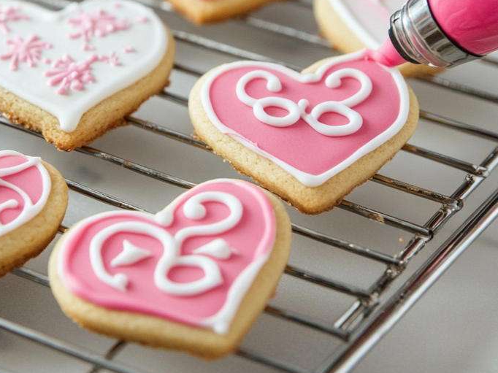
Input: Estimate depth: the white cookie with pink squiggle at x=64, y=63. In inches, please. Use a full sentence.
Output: The estimated depth of the white cookie with pink squiggle at x=64, y=63 from the camera is 22.1 in.
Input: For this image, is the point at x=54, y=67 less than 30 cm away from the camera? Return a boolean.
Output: false
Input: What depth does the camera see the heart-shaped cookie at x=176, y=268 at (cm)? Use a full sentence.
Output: From the viewpoint of this photo, the heart-shaped cookie at x=176, y=268 is 48.4 cm away.
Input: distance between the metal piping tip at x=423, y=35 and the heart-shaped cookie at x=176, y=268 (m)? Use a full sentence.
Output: The direct distance between the metal piping tip at x=423, y=35 and the heart-shaped cookie at x=176, y=268 works out to 0.103 m.
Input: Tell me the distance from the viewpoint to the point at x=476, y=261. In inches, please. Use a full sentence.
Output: The camera sees the point at x=476, y=261 at a depth of 21.1 in.
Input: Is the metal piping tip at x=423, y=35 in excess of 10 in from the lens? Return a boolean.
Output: true
